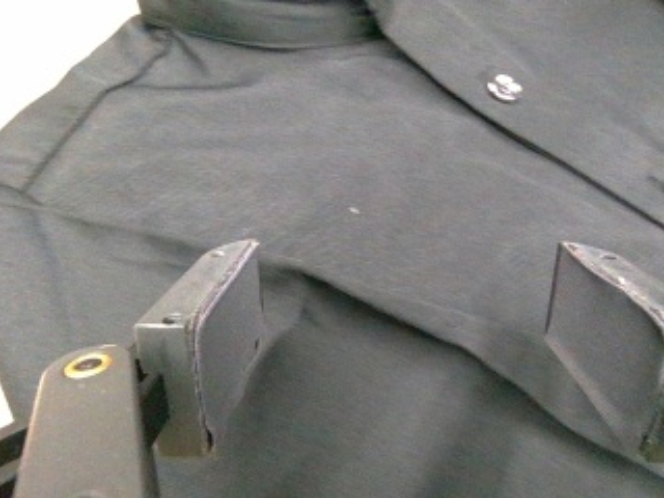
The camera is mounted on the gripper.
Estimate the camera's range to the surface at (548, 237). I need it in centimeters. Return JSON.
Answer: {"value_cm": 15.2}
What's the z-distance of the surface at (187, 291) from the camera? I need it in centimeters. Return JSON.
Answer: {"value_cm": 8.0}
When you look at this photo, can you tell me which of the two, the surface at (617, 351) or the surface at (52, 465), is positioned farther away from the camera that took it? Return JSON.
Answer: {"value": "surface at (617, 351)"}
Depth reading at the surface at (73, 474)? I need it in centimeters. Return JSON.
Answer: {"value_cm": 4.9}
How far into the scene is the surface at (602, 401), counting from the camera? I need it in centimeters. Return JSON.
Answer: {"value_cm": 7.9}
